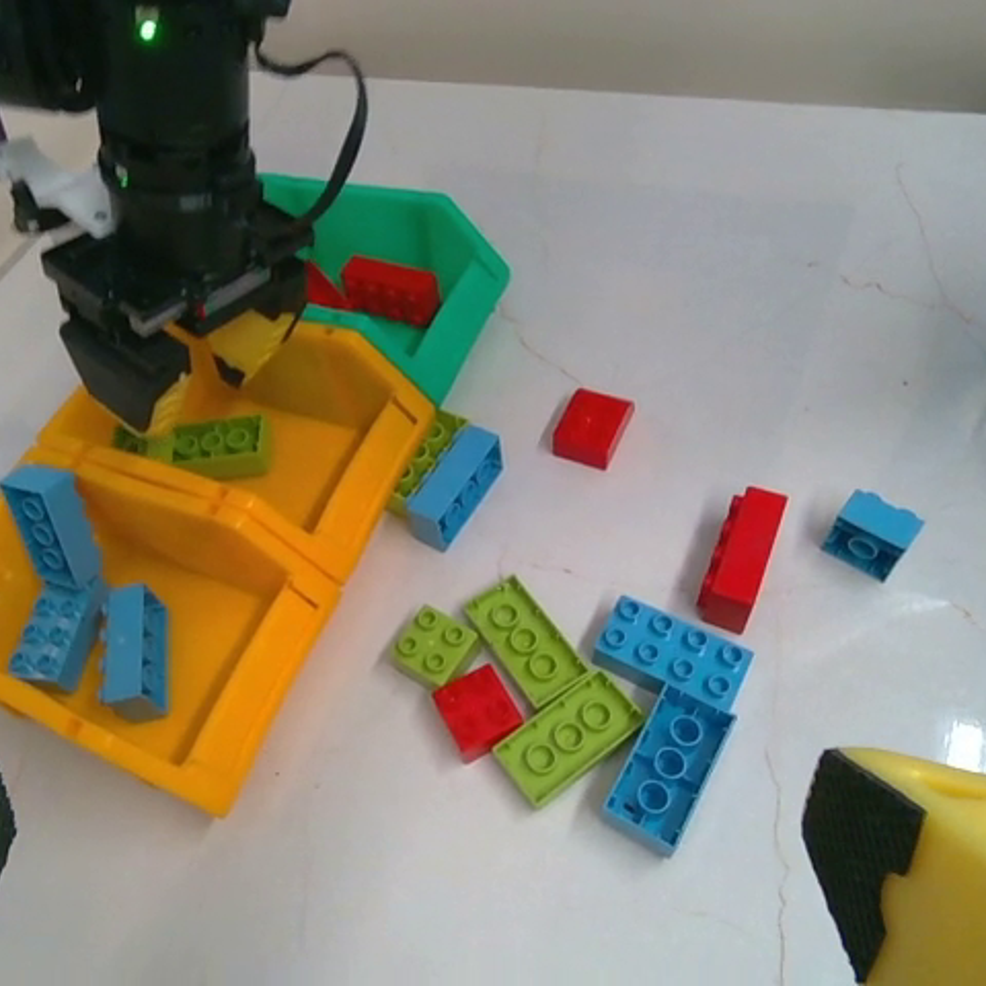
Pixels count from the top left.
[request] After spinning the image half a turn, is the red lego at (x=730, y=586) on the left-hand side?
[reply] yes
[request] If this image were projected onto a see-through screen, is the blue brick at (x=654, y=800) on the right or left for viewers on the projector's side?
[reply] right
